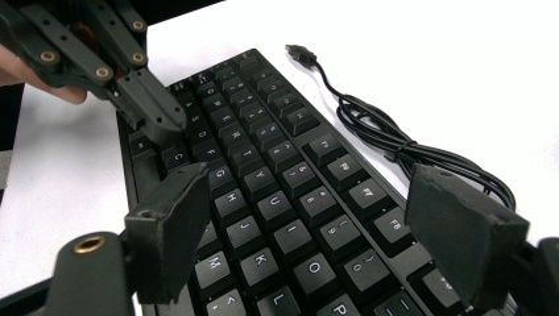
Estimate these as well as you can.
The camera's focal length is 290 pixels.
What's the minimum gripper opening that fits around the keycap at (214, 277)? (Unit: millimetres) 15 mm.
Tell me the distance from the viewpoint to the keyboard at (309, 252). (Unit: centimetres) 12.6 cm.
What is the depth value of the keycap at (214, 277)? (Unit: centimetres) 12.5 cm.
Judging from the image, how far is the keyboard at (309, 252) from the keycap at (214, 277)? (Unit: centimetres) 4.3 cm.
